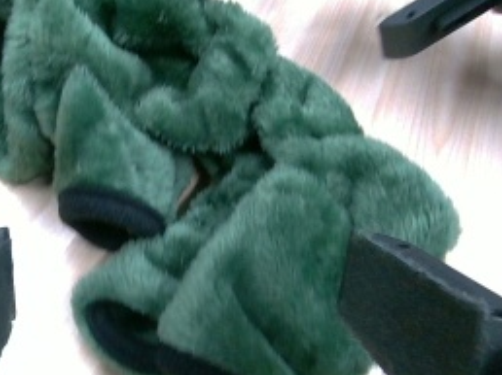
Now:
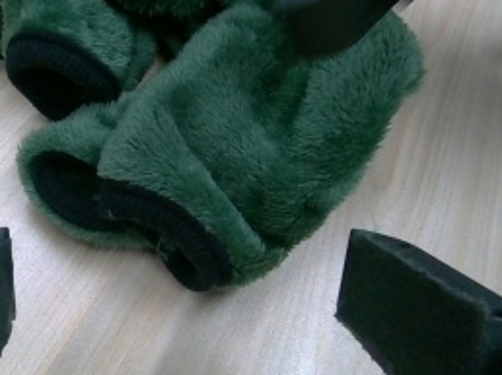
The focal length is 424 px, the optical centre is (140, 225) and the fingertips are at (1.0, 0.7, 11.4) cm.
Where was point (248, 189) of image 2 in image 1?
[301, 352]
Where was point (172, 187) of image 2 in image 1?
[233, 360]
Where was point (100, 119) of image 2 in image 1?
[148, 259]
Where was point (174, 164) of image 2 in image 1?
[234, 336]
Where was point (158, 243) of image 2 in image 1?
out of view
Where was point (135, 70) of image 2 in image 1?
[176, 197]
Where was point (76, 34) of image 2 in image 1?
[129, 184]
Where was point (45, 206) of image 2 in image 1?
[101, 348]
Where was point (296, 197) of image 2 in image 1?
[347, 360]
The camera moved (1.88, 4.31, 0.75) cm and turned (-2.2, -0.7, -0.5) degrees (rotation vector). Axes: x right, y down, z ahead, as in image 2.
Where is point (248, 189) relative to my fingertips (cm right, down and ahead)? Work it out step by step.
Same point in image 1: (301, 352)
Lens distortion: small
With the camera's turn undone = (301, 352) rotated by (2.2, 0.7, 0.5) degrees = (304, 336)
Parallax in y = 336 - 189 = 147 px
Pixels from centre = 336 - 225 = 111 px
Depth = (focal length · move down - pixels from centre · move ahead) / parallax = (424 · 4.31 - 111 · 0.75) / 147 = (1827.44 - 83.25) / 147 = 1744.19 / 147 = 11.9 cm
Right of the camera = (x - centre x) · depth / focal length = (248 - 140) · 11.9 / 424 = 3.0 cm
Down from the camera = (y - centre y) · depth / focal length = (189 - 225) · 11.9 / 424 = -1.0 cm
From the fingertips = (right, down, depth) - fingertips = (3.0, -1.0, 11.9) - (1.0, 0.7, 11.4) = (2.0, -1.7, 0.5) cm
Is that point where the fingertips would close? maybe
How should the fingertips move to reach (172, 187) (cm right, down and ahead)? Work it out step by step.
Same point in image 1: (233, 360)
Lens distortion: small
With the camera's turn undone = (233, 360) rotated by (2.2, 0.7, 0.5) degrees = (236, 343)
Parallax in y = 343 - 187 = 156 px
Pixels from centre = 343 - 225 = 118 px
Depth = (focal length · move down - pixels from centre · move ahead) / parallax = (424 · 4.31 - 118 · 0.75) / 156 = (1827.44 - 88.5) / 156 = 1738.94 / 156 = 11.1 cm
Right of the camera = (x - centre x) · depth / focal length = (172 - 140) · 11.1 / 424 = 0.8 cm
Down from the camera = (y - centre y) · depth / focal length = (187 - 225) · 11.1 / 424 = -1.0 cm
From the fingertips = (right, down, depth) - fingertips = (0.8, -1.0, 11.1) - (1.0, 0.7, 11.4) = (-0.2, -1.7, -0.3) cm
Is that point where the fingertips would close? maybe
